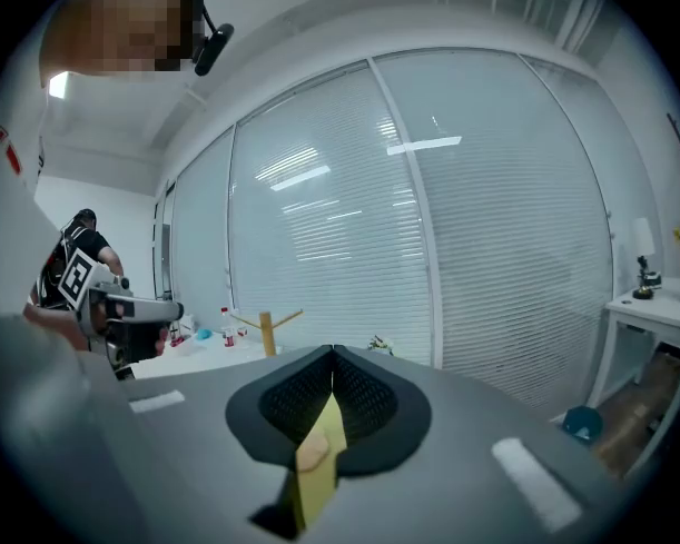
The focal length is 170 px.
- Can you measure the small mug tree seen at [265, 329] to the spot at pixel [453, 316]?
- 640 mm
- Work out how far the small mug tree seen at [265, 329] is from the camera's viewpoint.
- 289 mm
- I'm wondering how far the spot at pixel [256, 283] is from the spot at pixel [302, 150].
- 765 mm
